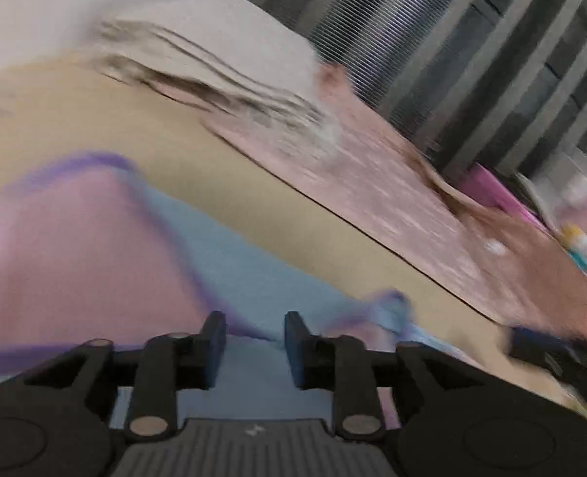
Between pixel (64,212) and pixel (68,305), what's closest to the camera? pixel (68,305)
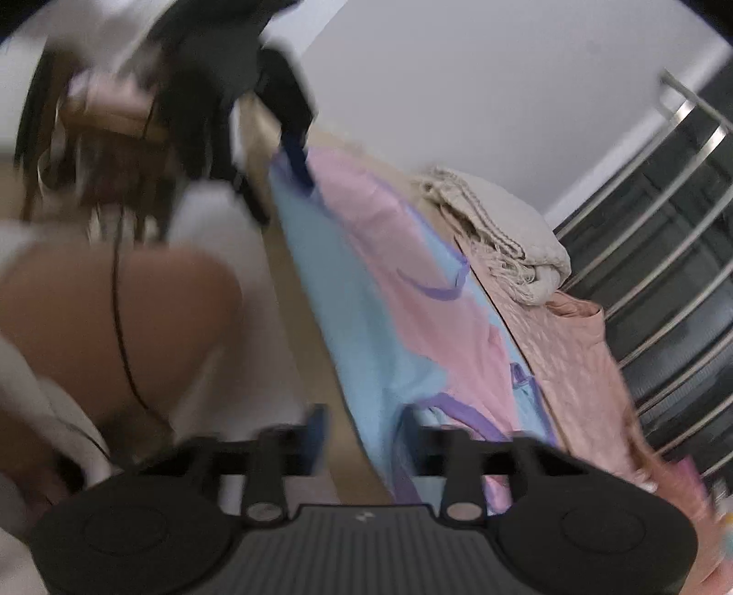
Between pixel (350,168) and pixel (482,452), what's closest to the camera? pixel (482,452)
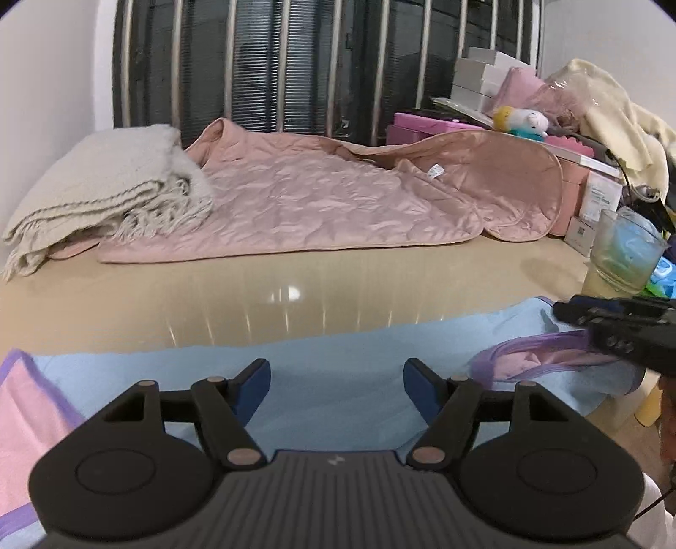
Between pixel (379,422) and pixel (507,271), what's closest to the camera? pixel (379,422)
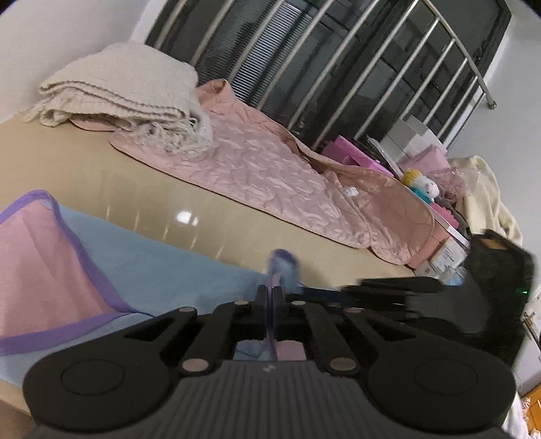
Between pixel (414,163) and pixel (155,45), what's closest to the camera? pixel (155,45)
